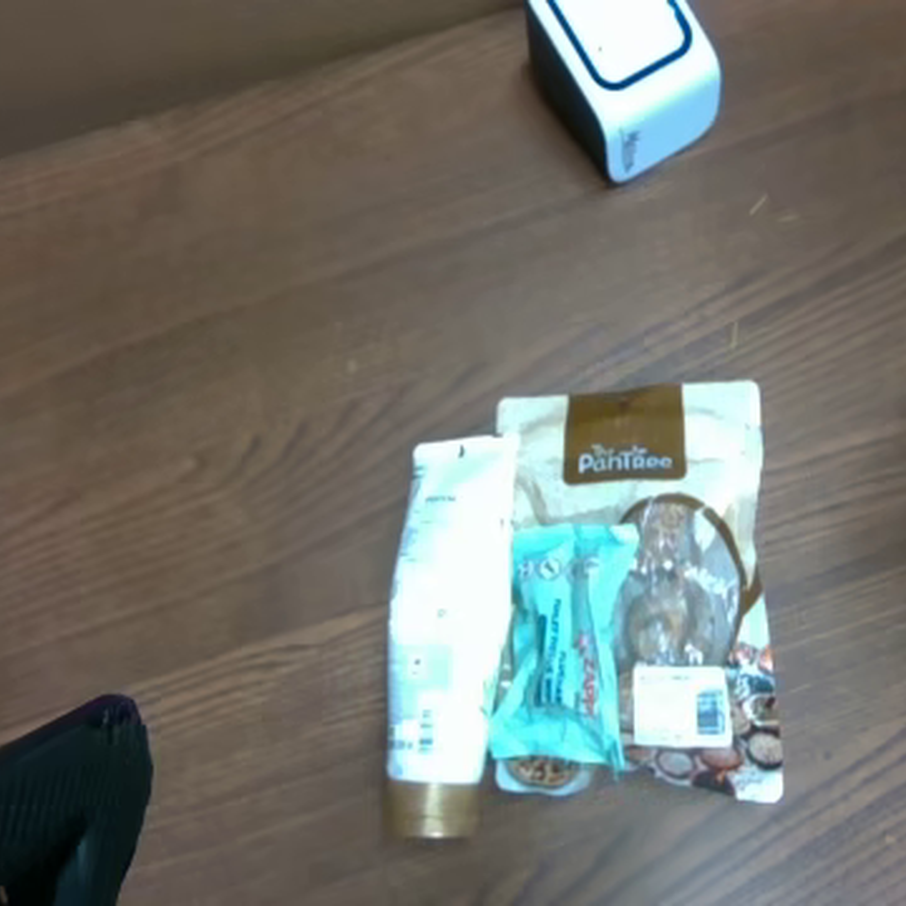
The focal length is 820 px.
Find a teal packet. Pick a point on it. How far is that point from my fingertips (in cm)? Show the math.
Where the fingertips would meet: at (558, 745), depth ≈ 9.5 cm
Teal packet: at (554, 721), depth ≈ 41.6 cm
Ahead = object depth - fingertip depth = 41.6 - 9.5 = 32.1 cm
Right of the fingertips ≈ -0.5 cm
Down from the fingertips ≈ 10.1 cm
Straight-line distance = sqrt(ahead^2 + right^2 + down^2) = sqrt(32.1^2 + (-0.5)^2 + 10.1^2) = 33.7 cm
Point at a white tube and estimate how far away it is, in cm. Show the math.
Pixel: (449, 590)
Edges: (441, 837), (455, 440)
Apparent span = sqrt((455 - 441)^2 + (837 - 440)^2) = 397 px
Physical span ≈ 21.5 cm
Distance = focal length * physical span / apparent span = 820 * 21.5 / 397 = 44.4 cm
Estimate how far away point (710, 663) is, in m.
0.432
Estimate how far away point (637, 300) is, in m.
0.530
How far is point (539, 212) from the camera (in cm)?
54.8
